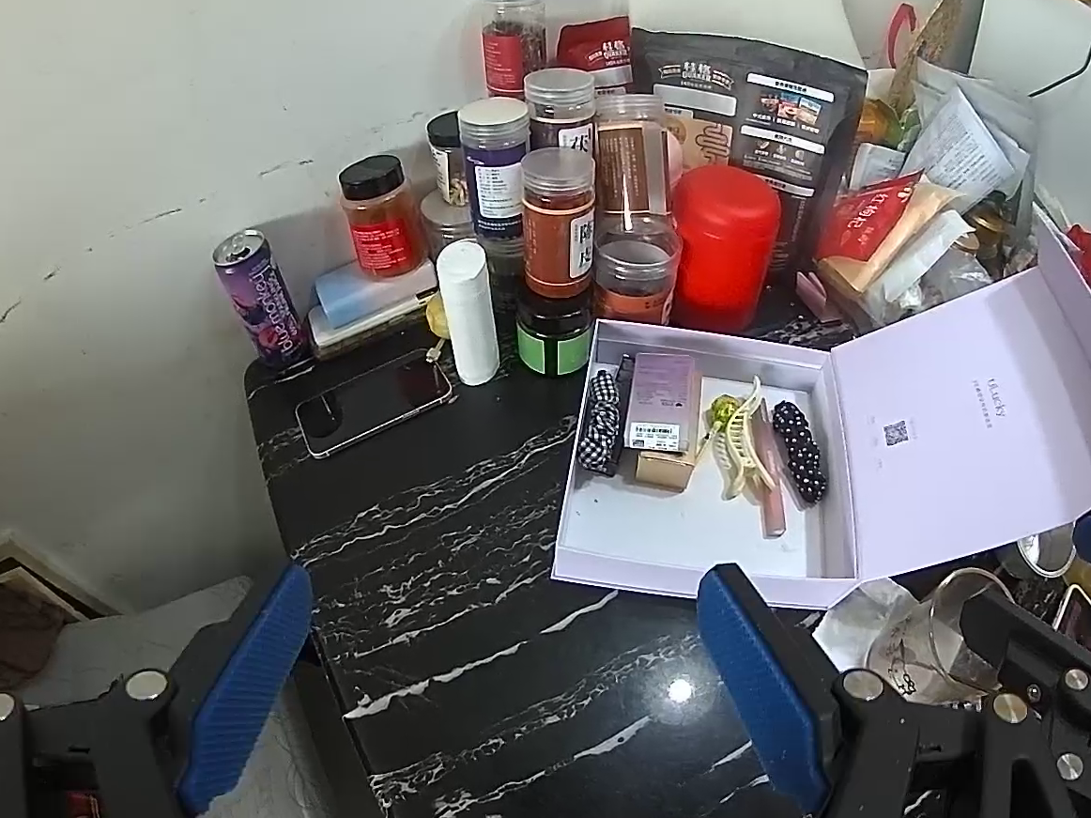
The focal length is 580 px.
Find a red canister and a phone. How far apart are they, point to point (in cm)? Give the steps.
Red canister: pixel (728, 212), depth ≈ 44.2 cm
Phone: pixel (409, 386), depth ≈ 53.7 cm
Offset across the image ≈ 31.4 cm
Depth offset = 53.7 - 44.2 = 9.5 cm
Total distance = √(offset across the image² + depth offset²) = √(31.4² + 9.5²) = 32.8 cm
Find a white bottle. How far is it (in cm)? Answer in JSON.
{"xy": [462, 263], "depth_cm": 44.9}
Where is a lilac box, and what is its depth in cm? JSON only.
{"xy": [994, 415], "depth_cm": 29.8}
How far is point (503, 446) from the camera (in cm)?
49.4
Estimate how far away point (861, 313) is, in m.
0.51
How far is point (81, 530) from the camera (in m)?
0.64
